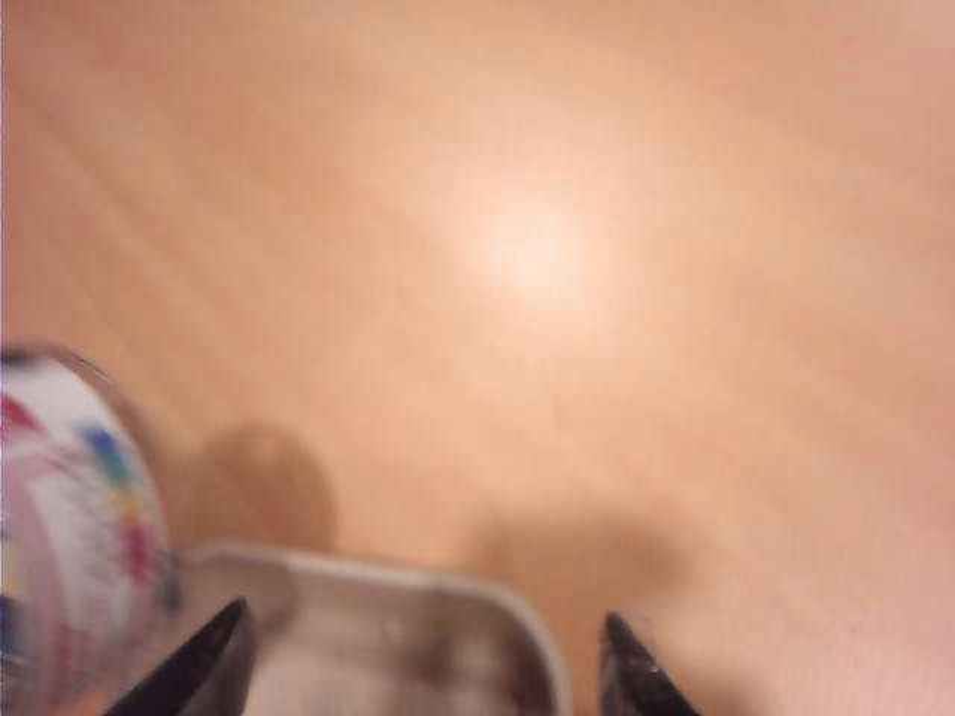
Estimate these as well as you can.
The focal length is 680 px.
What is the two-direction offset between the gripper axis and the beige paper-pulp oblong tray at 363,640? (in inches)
1.7 inches left, then 6.4 inches down
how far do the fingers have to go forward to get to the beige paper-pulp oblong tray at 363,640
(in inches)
4.5 inches
